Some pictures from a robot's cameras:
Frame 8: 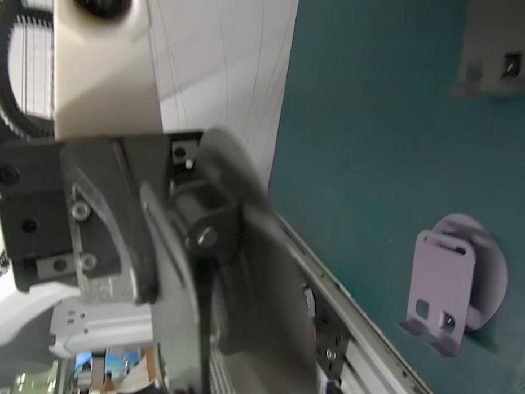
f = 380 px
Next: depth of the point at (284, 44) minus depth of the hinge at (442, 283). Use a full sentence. The point at (284, 44) is farther from the camera than the hinge at (442, 283) by 403 mm.
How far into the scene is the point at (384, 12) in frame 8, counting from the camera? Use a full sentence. Relative to the camera, the point at (384, 12) in frame 8 sits at a depth of 440 mm.
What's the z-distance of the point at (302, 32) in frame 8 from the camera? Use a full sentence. The range from the camera to the point at (302, 32) in frame 8 is 649 mm.
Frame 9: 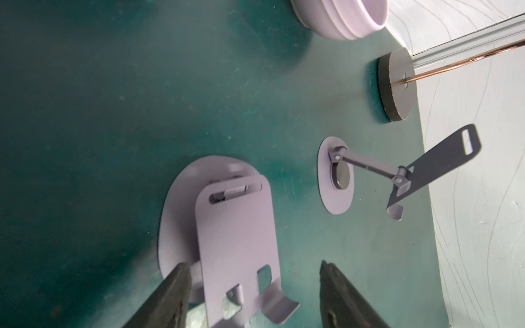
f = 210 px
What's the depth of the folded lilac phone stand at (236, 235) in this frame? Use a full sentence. In camera coordinates, the folded lilac phone stand at (236, 235) has a depth of 125 mm.
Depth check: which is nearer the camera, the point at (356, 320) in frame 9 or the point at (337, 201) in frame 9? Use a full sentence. Looking at the point at (356, 320) in frame 9 and the point at (337, 201) in frame 9, the camera sits closer to the point at (356, 320) in frame 9.
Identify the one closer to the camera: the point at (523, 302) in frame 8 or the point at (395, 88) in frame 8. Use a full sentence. Between the point at (523, 302) in frame 8 and the point at (395, 88) in frame 8, the one more in the foreground is the point at (523, 302) in frame 8.
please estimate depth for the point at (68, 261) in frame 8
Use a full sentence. The camera is separated from the point at (68, 261) in frame 8 by 176 mm.
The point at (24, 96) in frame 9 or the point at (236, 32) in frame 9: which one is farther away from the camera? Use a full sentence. Between the point at (24, 96) in frame 9 and the point at (236, 32) in frame 9, the object deeper in the scene is the point at (236, 32) in frame 9.
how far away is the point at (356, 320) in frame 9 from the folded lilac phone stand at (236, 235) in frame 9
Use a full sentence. The distance of the folded lilac phone stand at (236, 235) in frame 9 from the point at (356, 320) in frame 9 is about 74 mm.
